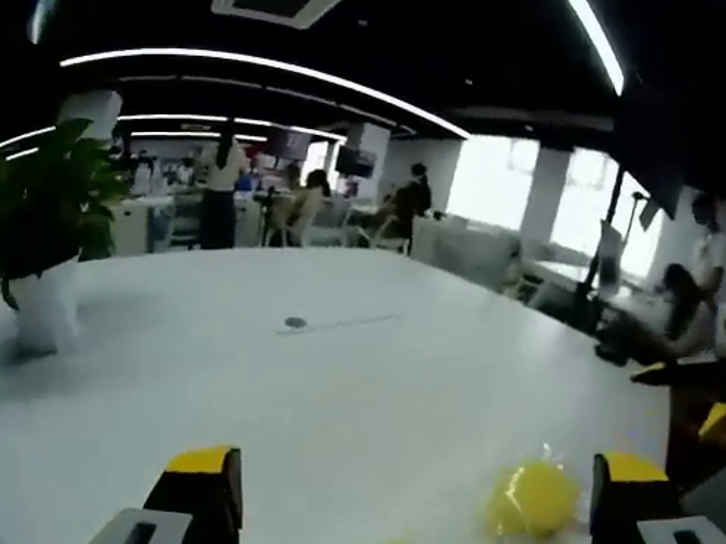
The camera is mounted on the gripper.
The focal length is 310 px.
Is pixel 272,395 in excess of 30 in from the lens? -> No
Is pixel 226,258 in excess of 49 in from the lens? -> No
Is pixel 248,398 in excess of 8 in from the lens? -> Yes
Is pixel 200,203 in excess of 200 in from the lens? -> No
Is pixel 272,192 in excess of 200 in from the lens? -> No
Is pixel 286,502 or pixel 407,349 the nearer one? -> Pixel 286,502
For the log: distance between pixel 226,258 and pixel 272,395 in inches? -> 24.8 in
